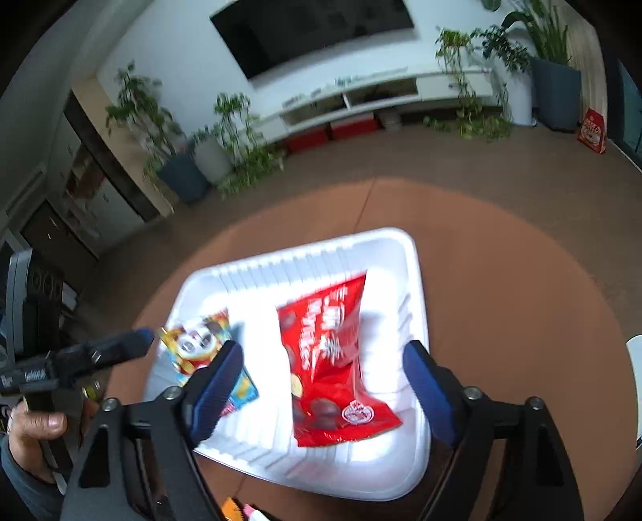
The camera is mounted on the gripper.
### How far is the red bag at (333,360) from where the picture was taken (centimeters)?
15.1 centimetres

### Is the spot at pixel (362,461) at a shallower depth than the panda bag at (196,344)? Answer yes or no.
yes

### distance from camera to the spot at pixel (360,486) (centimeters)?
11.0 centimetres

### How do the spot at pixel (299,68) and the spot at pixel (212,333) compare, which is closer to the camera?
the spot at pixel (212,333)

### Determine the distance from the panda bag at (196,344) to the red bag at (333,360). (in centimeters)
14.1 centimetres

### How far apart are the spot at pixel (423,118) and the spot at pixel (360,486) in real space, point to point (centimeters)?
208.4 centimetres

